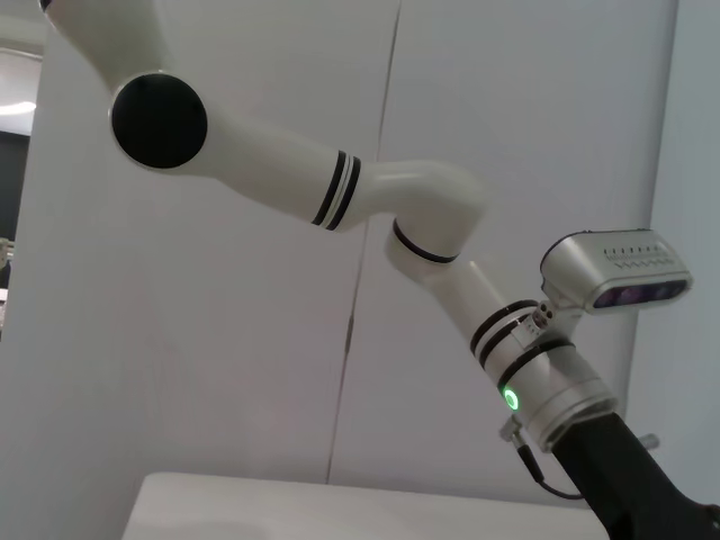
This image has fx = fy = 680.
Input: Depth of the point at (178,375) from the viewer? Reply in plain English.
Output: Close to 780 millimeters.
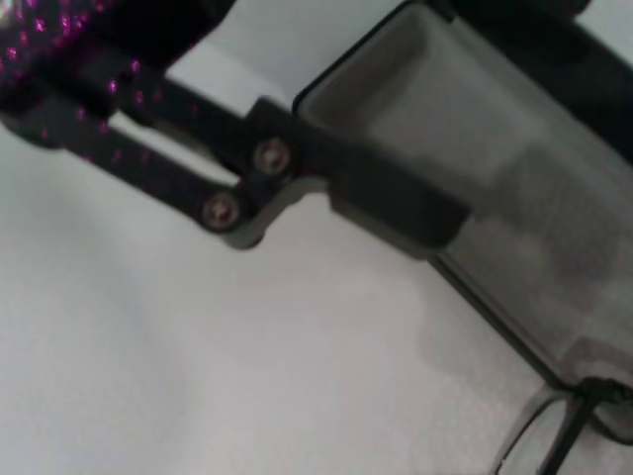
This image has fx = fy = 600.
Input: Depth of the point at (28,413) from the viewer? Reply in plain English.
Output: Close to 244 millimeters.
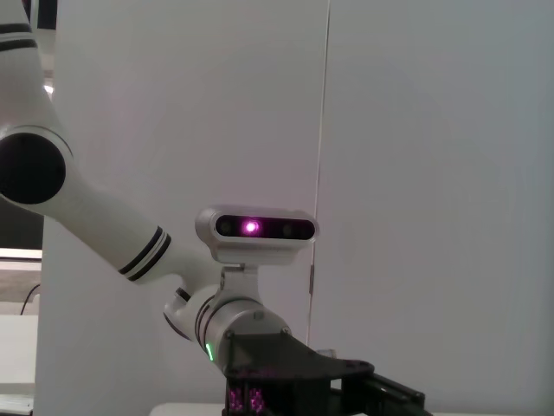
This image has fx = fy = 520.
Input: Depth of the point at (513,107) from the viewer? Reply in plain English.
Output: Close to 792 millimeters.
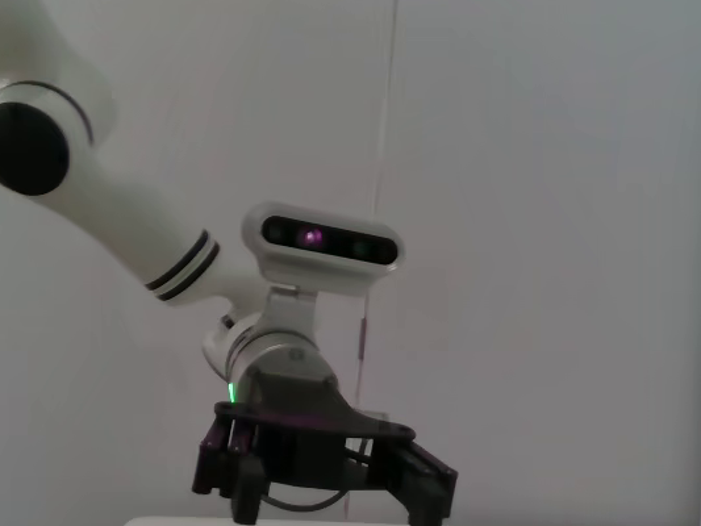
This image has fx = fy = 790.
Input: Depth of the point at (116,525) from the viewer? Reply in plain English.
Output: Close to 774 millimeters.
